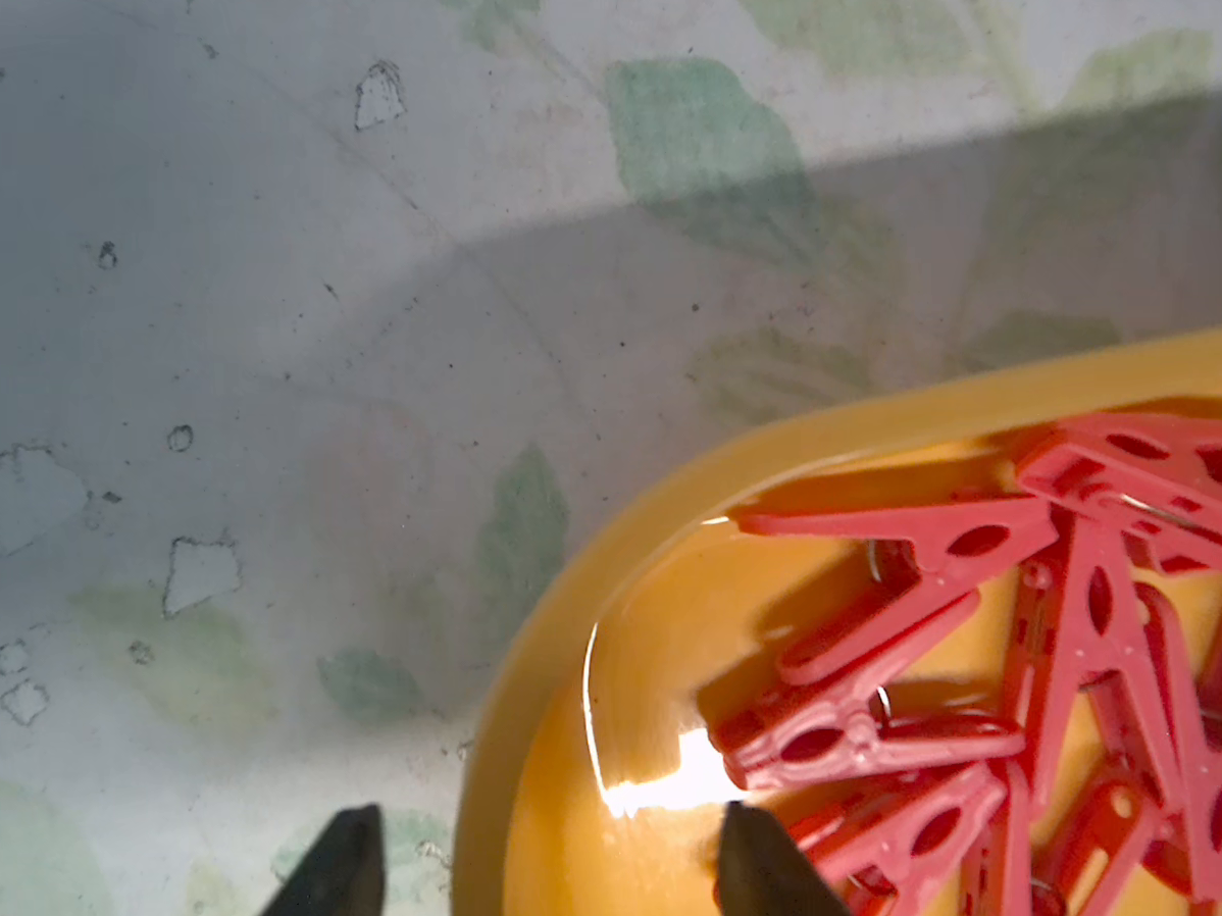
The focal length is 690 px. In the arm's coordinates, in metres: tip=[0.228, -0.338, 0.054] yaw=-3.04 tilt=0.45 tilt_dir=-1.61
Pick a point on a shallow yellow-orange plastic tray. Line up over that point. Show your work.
Shallow yellow-orange plastic tray: at (582, 906)
Where the gripper would land: (545, 745)
Error right in the image ≈ 0.008 m
Error up in the image ≈ -0.033 m
Image right, in the arm's axes = (cos(yaw), sin(yaw)) = (cos(-3.04), sin(-3.04)) = (-0.995, -0.101)
Image up, in the arm's axes = (-sin(yaw), cos(yaw)) = (0.101, -0.995)
Move = error right * image right + error up * image up = 0.008 * (-0.995, -0.101) + (-0.033) * (0.101, -0.995) = (-0.011, 0.032) m
Target = tip + move = (0.228, -0.338) + (-0.011, 0.032) = (0.217, -0.306) m
Length of the move = sqrt((-0.011)^2 + 0.032^2) = 0.034 m
Already lined up (within 0.02 m)? 0.034 >= 0.02, so no
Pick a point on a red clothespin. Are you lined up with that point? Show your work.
Red clothespin: at (970, 541)
Where the gripper would land: (545, 745)
Error right in the image ≈ 0.076 m
Error up in the image ≈ 0.030 m
Image right, in the arm's axes = (cos(yaw), sin(yaw)) = (cos(-3.04), sin(-3.04)) = (-0.995, -0.101)
Image up, in the arm's axes = (-sin(yaw), cos(yaw)) = (0.101, -0.995)
Move = error right * image right + error up * image up = 0.076 * (-0.995, -0.101) + 0.030 * (0.101, -0.995) = (-0.073, -0.038) m
Target = tip + move = (0.228, -0.338) + (-0.073, -0.038) = (0.155, -0.376) m
Length of the move = sqrt((-0.073)^2 + (-0.038)^2) = 0.082 m
Lined up (within 0.02 m)? 0.082 >= 0.02, so no
